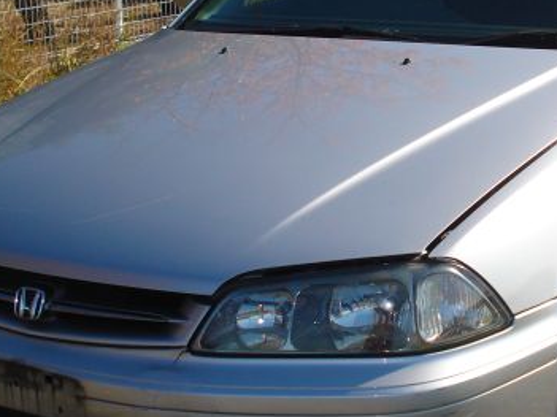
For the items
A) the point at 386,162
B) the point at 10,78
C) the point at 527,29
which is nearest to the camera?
the point at 386,162

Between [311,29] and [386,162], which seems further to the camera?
[311,29]

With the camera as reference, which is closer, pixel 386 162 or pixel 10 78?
pixel 386 162

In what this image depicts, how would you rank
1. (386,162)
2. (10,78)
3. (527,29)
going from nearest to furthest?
(386,162) → (527,29) → (10,78)

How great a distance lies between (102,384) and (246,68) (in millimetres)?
1271

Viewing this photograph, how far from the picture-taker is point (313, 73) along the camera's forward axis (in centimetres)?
365

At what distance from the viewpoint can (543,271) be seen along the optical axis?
2855mm

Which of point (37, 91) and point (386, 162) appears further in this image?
point (37, 91)

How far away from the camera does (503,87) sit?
11.1ft

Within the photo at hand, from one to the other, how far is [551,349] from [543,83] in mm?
836

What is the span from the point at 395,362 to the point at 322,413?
176mm

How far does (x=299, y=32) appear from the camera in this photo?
13.3 feet

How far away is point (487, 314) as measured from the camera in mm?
2764

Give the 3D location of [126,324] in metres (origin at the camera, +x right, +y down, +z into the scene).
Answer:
(-0.32, 0.24, 2.87)

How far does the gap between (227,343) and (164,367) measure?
14cm

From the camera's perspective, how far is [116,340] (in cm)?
284

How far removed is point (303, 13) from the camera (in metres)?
4.20

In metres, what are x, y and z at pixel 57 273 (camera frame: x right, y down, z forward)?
(-0.47, 0.14, 2.92)

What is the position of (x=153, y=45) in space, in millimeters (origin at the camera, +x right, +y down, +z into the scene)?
(-398, -521, 4288)

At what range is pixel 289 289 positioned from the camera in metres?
2.77

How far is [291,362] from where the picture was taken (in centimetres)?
273

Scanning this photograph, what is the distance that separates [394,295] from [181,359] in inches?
17.8

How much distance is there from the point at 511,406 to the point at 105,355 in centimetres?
85
